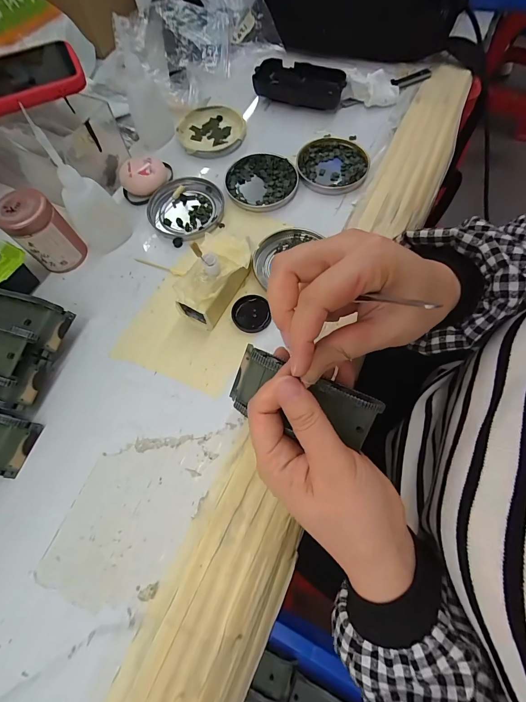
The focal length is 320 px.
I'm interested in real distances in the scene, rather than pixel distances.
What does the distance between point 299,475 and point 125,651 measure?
0.17 metres

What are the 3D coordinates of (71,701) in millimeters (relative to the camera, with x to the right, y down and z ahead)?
(-118, 217, 210)

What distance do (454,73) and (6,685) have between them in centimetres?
73.8

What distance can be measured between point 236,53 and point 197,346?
0.43 metres

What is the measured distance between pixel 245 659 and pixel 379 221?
37.2 centimetres

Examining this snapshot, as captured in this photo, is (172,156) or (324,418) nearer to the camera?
(324,418)

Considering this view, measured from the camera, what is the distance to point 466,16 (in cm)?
38.5

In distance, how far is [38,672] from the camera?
21.6cm

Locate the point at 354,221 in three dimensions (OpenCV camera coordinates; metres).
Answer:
(0.096, -0.136, 0.329)

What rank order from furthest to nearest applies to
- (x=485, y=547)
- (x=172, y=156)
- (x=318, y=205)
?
(x=172, y=156)
(x=318, y=205)
(x=485, y=547)

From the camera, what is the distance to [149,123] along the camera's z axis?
36.7cm

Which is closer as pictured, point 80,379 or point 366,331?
point 366,331

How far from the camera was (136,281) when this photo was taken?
31.9cm

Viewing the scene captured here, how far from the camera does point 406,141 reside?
0.35 meters

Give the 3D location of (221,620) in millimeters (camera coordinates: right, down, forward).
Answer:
(-26, 172, 212)

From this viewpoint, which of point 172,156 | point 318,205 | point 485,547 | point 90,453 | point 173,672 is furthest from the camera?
point 172,156

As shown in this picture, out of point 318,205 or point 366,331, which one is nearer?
point 366,331

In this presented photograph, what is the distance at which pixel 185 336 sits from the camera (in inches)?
11.59

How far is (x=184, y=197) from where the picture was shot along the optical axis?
35.2cm

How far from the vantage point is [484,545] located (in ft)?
0.53

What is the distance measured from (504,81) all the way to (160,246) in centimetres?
234.8

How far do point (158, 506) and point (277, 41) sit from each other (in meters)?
0.58

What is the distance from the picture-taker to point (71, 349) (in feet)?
0.97
